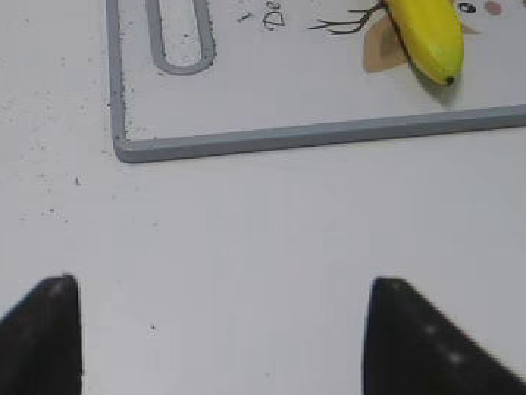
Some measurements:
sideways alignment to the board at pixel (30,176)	left: 104 millimeters
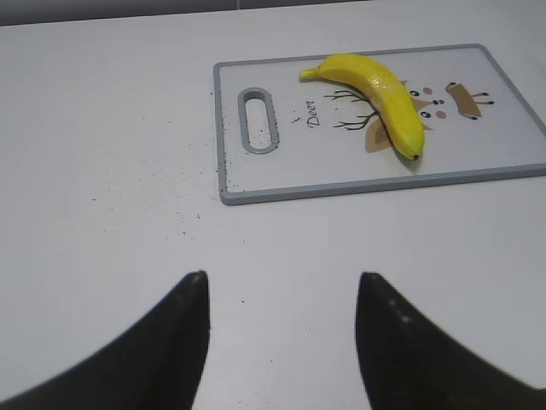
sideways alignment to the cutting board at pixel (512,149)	right: 241 millimeters
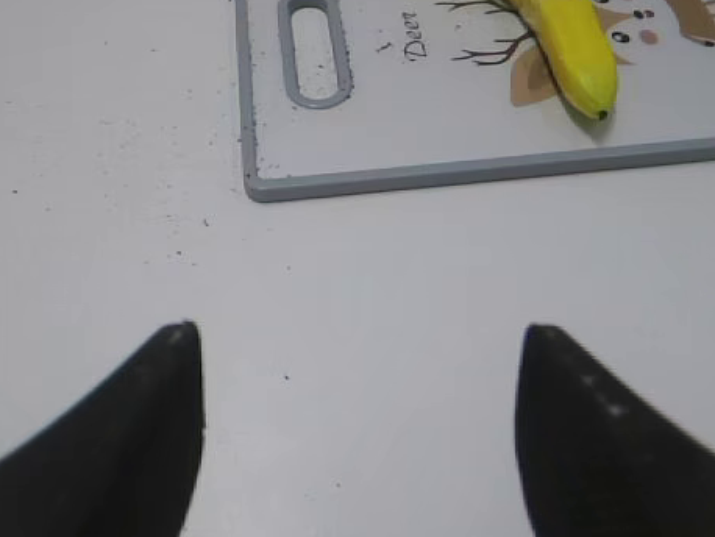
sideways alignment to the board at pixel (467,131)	right: 64 millimeters
